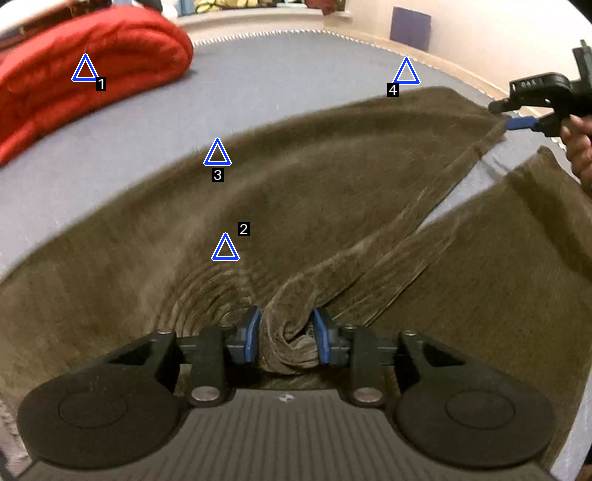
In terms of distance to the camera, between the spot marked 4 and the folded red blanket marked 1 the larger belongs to the spot marked 4.
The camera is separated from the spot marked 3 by 25.9 cm.
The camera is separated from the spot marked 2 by 18.9 cm.
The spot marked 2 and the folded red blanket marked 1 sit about 58.8 cm from each other.
